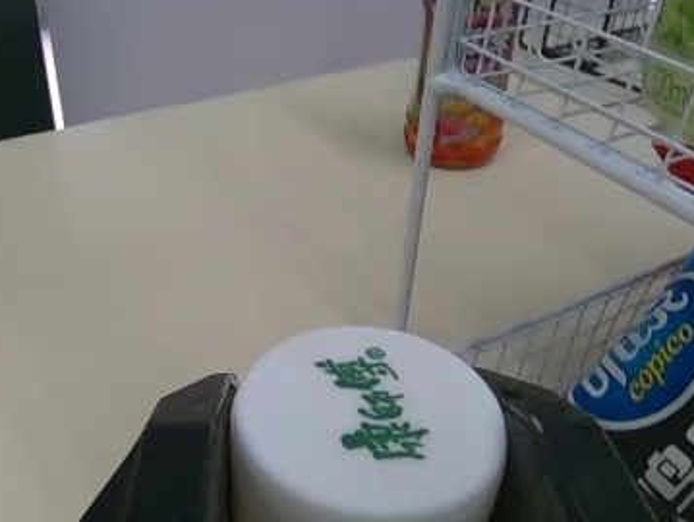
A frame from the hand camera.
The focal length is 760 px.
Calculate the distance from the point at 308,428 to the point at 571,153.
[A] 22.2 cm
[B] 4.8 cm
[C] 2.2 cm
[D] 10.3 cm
D
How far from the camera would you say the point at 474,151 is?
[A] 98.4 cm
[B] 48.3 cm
B
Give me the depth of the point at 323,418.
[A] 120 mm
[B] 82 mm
B
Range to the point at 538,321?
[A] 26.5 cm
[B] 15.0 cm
A
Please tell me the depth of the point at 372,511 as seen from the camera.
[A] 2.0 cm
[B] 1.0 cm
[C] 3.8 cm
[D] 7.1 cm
D
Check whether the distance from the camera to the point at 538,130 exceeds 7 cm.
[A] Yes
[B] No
A
